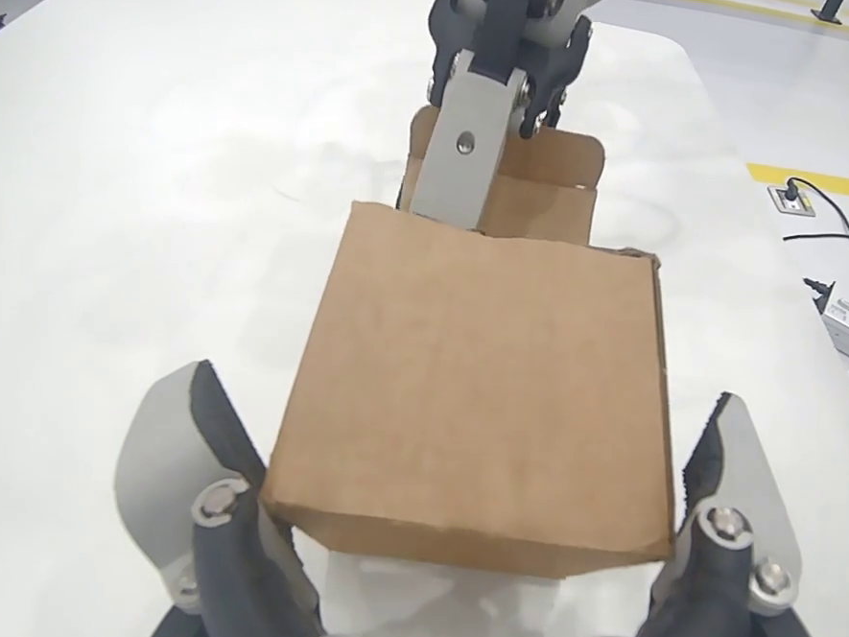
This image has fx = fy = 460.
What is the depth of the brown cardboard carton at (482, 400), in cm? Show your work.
True span ≈ 8.0 cm
Opposite edges: (300, 366), (667, 435)
Span in the image = √((667 - 300)² + (435 - 366)²) = 373 px
Depth = focal length × true span / span in the image = 460 × 8.0 / 373 = 9.9 cm
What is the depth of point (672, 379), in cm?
21.3
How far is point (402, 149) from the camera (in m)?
0.28
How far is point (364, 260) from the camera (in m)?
0.12
